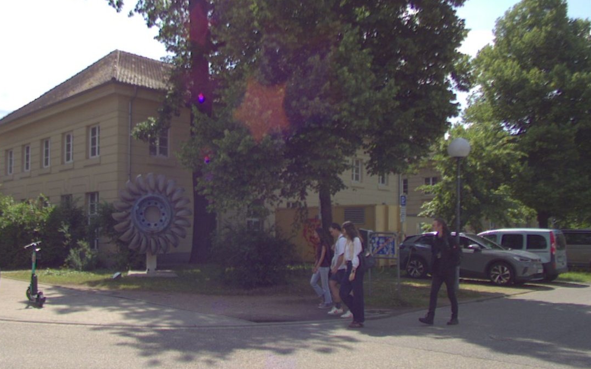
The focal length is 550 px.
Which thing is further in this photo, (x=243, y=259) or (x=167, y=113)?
(x=167, y=113)

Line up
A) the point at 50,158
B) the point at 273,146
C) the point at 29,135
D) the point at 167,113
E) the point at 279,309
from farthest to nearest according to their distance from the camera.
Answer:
the point at 29,135
the point at 50,158
the point at 167,113
the point at 273,146
the point at 279,309

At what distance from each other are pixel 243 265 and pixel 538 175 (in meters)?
20.2

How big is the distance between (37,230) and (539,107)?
25.5 meters

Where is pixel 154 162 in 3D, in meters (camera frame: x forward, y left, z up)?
(24.61, 6.51, 1.00)

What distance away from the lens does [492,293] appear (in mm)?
15321

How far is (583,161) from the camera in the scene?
29790 millimetres

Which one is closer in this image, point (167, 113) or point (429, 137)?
point (429, 137)

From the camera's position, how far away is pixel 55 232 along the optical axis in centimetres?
2075

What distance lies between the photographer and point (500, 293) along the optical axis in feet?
49.9

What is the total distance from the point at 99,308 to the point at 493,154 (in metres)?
19.8

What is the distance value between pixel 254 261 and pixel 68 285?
17.4 feet

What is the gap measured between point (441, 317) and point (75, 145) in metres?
21.2

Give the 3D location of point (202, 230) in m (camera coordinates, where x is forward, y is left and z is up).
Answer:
(23.47, 4.06, -1.94)

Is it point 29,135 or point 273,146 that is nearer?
point 273,146

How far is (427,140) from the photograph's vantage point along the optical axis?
18350mm

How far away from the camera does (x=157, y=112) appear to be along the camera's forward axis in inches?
985

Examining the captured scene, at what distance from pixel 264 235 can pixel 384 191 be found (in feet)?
88.2

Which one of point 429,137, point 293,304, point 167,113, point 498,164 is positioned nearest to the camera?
point 293,304

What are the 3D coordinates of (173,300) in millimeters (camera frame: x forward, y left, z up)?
(11646, 2689, -2492)

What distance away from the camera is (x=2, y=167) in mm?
31800

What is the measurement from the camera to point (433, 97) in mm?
15958

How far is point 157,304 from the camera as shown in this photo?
10.9 metres
